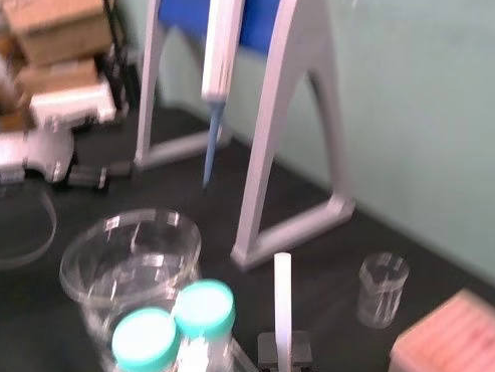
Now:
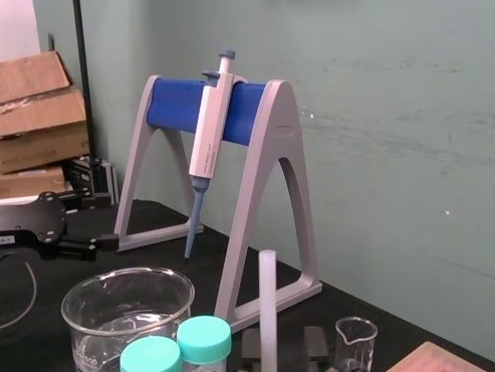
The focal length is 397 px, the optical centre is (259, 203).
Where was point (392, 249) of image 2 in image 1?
[438, 158]
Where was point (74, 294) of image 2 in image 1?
[75, 250]
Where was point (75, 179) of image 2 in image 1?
[107, 72]
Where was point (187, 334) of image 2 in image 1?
[184, 308]
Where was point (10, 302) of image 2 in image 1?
[40, 223]
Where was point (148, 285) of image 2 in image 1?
[152, 233]
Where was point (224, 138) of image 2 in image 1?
[240, 46]
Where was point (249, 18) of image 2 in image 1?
out of view
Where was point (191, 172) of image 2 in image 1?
[204, 88]
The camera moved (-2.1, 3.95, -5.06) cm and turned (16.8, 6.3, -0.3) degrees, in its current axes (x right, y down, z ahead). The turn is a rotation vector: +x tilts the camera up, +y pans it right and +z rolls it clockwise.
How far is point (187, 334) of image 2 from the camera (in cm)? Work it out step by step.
Match in image 1: (184, 308)
Lens distortion: small
Corrected for the turn = (184, 308) rotated by (-16.8, -6.3, 0.3) degrees = (123, 453)
Disparity in y = 453 - 334 = 119 px
Pixels from centre = 453 - 203 = 250 px
Depth = (focal length × move down - pixels from centre × move ahead) / disparity = (397 × 3.95 - 250 × (-5.06)) / 119 = (1568.15 - (-1265)) / 119 = 2833.15 / 119 = 23.8 cm
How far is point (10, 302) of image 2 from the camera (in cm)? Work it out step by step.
Match in image 1: (40, 223)
Lens distortion: small
Corrected for the turn = (40, 223) rotated by (-16.8, -6.3, 0.3) degrees = (-38, 350)
Disparity in x = -38 - 10 = -48 px
Pixels from centre = -38 - 259 = -297 px
Depth = (focal length × move right - pixels from centre × move ahead) / disparity = (397 × (-2.1) - (-297) × (-5.06)) / (-48) = (-833.7 - 1502.82) / (-48) = -2336.52 / (-48) = 48.7 cm
